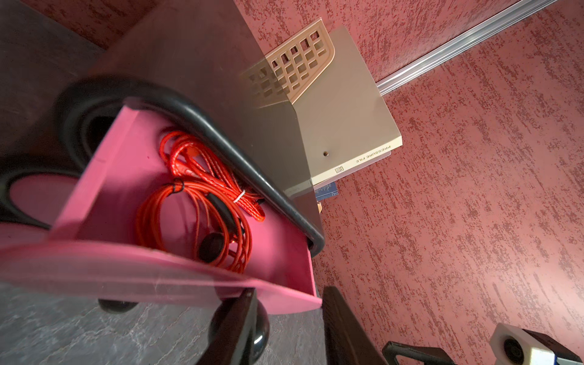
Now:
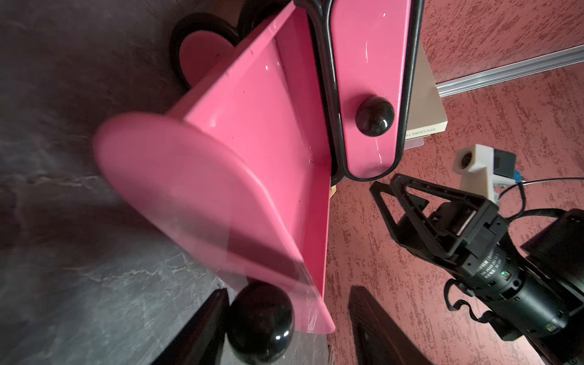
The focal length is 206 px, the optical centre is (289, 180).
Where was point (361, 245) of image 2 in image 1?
[362, 259]
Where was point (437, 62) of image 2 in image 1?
[395, 47]
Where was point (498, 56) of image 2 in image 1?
[464, 19]
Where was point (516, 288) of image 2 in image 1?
out of view
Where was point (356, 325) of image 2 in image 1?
on the gripper
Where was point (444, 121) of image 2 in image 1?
[398, 136]
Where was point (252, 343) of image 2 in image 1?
moved
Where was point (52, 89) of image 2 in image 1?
out of view
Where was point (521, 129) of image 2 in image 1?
[510, 92]
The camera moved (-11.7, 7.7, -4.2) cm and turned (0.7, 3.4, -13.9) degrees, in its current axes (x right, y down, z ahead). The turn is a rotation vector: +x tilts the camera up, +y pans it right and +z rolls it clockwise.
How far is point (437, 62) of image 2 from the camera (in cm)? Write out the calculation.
Match in image 1: (395, 47)
Lens distortion: small, but non-square pixels can throw off triangulation
Depth by eye ≈ 58.9 cm
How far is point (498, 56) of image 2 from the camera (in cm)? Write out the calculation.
Match in image 1: (464, 19)
Lens distortion: small, but non-square pixels can throw off triangulation
Depth by eye ≈ 59.6 cm
